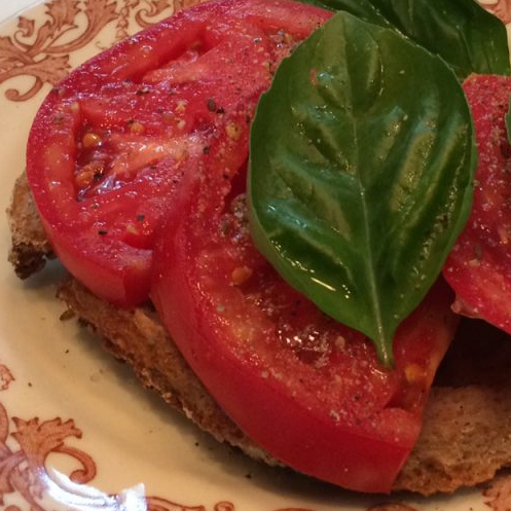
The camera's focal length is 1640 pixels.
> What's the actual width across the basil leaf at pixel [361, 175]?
approximately 45 millimetres
